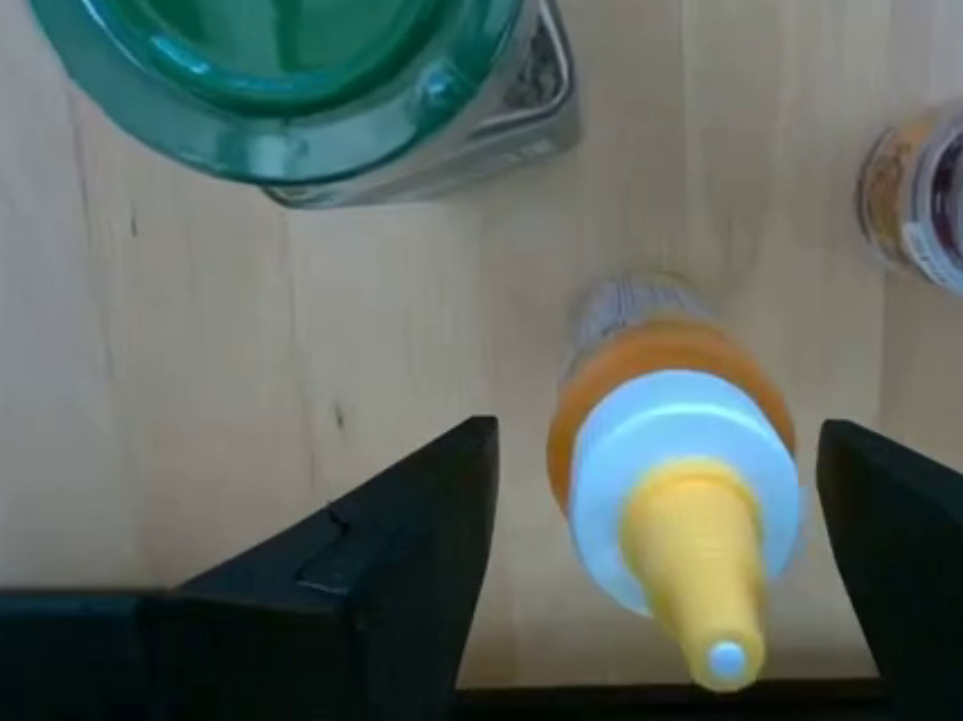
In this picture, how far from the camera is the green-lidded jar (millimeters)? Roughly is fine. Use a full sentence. The camera's distance to the green-lidded jar comes out to 61 millimeters.
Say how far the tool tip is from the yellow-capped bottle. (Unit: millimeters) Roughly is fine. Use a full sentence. The gap between the jaw tips and the yellow-capped bottle is about 31 millimeters.
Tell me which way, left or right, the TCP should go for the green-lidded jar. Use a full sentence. With the gripper as reference, the green-lidded jar sits to the left.
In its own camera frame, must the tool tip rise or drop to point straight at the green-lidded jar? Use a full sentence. For the fingers to point right at the green-lidded jar, the wrist-cam view says move up.
